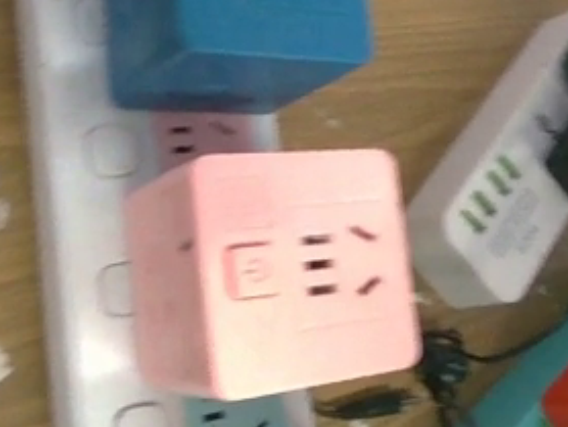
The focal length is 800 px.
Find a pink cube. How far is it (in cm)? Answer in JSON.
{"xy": [268, 256], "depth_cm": 19.6}
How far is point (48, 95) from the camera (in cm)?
24.0
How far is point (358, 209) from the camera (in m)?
0.210
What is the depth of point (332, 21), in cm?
22.1
